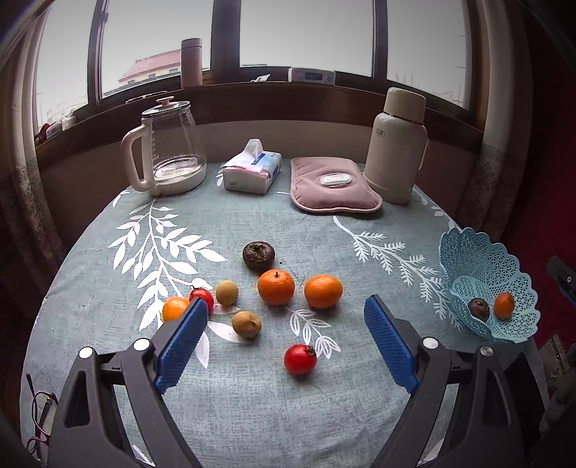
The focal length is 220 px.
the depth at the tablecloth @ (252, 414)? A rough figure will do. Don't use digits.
one hundred forty-two millimetres
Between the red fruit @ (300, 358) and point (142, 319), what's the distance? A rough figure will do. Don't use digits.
one hundred seventy-nine millimetres
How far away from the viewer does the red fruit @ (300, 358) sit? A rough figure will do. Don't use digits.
one hundred seventy millimetres
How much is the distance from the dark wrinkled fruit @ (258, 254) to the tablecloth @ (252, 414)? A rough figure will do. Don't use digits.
one hundred eighty-four millimetres
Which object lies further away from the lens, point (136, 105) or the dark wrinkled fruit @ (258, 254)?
point (136, 105)
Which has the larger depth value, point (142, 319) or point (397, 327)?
point (142, 319)
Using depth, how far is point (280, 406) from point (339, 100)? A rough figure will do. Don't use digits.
six hundred eighty-six millimetres
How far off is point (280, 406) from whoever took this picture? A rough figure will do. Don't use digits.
one hundred forty-nine millimetres
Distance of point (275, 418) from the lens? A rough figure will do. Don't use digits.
one hundred forty millimetres
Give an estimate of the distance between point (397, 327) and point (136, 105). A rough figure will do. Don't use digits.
seven hundred fifty-five millimetres
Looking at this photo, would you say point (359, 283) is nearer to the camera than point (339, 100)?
yes
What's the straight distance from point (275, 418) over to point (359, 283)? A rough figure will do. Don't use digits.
one hundred eighty-seven millimetres
